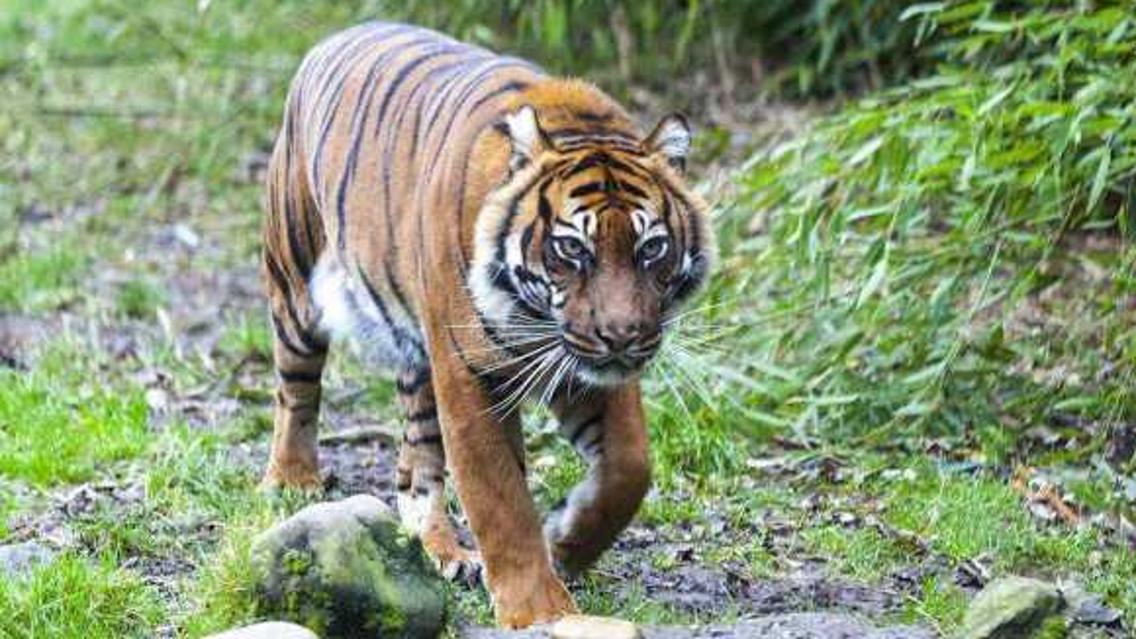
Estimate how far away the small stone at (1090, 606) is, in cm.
914.8
